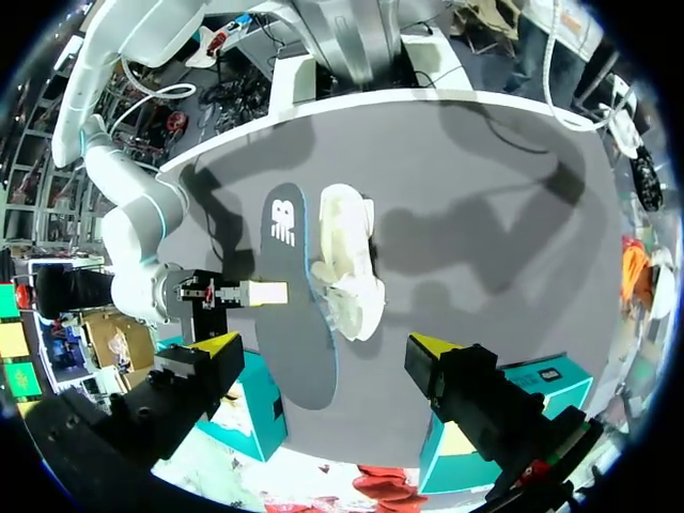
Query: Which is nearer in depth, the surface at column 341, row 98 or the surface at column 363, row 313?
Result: The surface at column 363, row 313.
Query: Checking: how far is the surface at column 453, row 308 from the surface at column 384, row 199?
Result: 26.2 centimeters.
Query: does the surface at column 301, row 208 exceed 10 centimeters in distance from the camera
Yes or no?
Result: Yes.
